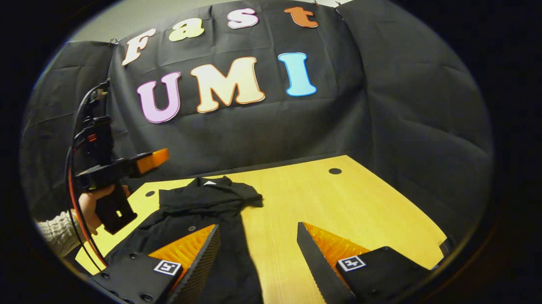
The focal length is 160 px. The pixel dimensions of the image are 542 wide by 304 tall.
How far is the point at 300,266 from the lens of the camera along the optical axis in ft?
0.768

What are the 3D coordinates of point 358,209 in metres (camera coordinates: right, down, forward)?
(0.239, 0.165, 0.369)

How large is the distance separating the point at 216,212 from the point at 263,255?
0.615 ft

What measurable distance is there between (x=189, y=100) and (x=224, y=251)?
0.779 m

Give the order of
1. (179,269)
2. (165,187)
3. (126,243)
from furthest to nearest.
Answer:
(165,187) > (126,243) > (179,269)

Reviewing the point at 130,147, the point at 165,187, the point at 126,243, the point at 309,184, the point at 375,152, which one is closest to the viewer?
the point at 126,243

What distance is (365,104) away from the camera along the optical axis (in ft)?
2.855

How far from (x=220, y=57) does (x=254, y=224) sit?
0.878 m

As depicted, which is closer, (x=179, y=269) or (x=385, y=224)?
(x=179, y=269)

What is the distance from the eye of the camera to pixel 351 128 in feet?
2.944

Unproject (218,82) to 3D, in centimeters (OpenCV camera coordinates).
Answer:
(-25.0, -40.9, 73.3)

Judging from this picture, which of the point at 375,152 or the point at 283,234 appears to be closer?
the point at 283,234

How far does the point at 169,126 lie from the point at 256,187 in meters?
0.598

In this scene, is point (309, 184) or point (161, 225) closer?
point (161, 225)

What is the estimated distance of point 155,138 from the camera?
737 mm

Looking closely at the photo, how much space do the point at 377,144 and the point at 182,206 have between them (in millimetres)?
1089

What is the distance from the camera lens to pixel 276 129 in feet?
2.742

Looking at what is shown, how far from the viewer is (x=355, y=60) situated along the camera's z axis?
30.77 inches

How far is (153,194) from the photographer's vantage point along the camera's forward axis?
1.771ft

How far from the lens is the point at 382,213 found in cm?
32.8

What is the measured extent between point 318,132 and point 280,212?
607mm

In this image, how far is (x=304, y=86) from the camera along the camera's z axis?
31.24 inches

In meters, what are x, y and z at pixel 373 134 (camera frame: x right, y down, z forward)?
(0.664, -0.143, 0.907)
